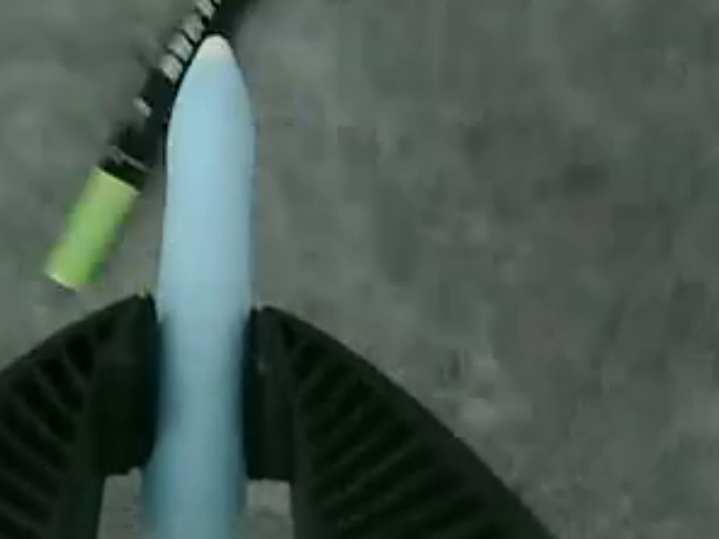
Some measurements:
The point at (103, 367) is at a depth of 11.8 cm.
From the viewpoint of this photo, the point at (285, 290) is 24.3 cm away.
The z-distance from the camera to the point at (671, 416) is 26.9 cm.
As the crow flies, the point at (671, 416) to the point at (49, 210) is 15.2 cm.
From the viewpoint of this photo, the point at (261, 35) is 23.5 cm away.
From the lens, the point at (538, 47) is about 25.1 cm away.
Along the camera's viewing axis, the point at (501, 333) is 25.6 cm out.
